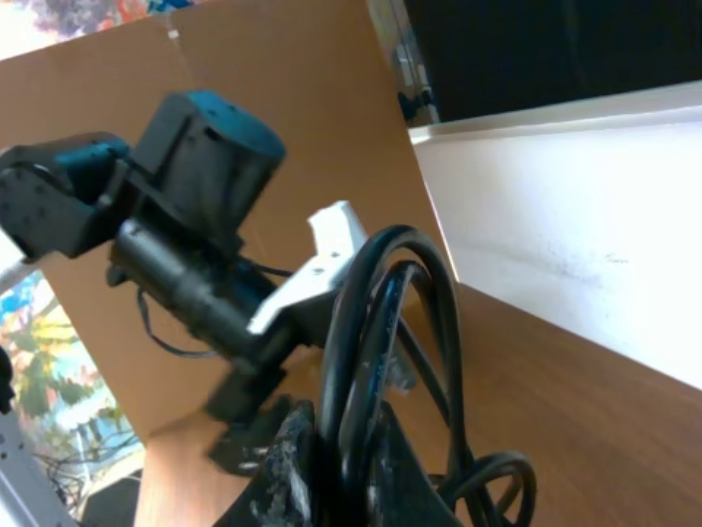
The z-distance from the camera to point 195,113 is 25 centimetres.
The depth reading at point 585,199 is 68 centimetres.
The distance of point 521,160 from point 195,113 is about 65 centimetres.
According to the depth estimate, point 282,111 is 100 centimetres from the camera.
